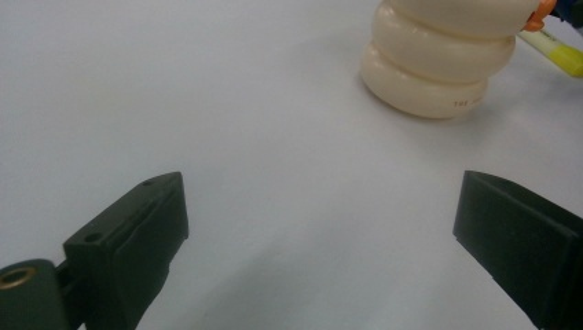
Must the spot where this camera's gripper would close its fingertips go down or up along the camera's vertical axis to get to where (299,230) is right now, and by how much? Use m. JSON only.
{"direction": "down", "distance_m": 0.026}

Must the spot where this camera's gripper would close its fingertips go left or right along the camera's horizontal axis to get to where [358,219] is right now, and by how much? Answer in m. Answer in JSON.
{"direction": "right", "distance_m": 0.027}

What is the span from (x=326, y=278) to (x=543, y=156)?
0.20 m

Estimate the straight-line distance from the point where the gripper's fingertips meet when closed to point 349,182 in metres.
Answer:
0.07

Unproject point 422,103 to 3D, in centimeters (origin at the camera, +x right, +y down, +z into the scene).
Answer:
(9.4, -4.4, 21.4)

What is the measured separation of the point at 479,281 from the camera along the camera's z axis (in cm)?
14.8

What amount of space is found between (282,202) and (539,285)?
0.12 m

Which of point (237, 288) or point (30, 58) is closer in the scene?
point (237, 288)

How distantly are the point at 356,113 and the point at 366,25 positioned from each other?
0.574ft

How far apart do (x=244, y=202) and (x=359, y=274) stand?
7.0 centimetres

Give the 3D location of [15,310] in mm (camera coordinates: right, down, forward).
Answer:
(-45, 24, 48)

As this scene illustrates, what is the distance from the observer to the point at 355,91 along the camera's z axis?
0.815ft

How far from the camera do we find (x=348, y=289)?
0.14 meters

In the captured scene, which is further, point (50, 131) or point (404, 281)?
point (50, 131)

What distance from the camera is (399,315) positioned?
132 mm

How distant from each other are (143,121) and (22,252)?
94mm

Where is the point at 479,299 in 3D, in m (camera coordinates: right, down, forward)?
(0.089, 0.064, 0.141)

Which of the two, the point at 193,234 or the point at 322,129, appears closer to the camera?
the point at 193,234

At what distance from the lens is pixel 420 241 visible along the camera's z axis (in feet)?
0.52

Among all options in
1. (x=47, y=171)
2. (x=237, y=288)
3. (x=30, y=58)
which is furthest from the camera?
(x=30, y=58)

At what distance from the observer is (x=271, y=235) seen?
0.497 feet

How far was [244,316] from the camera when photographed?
0.410 ft

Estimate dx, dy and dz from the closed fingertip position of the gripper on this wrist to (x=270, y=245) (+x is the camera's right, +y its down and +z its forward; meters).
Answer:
(-0.020, 0.032, 0.034)

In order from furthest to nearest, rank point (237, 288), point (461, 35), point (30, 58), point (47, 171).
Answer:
point (30, 58), point (461, 35), point (47, 171), point (237, 288)

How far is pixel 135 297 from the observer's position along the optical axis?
0.06m

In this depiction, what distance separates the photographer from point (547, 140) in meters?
0.23

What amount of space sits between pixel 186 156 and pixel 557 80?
375 millimetres
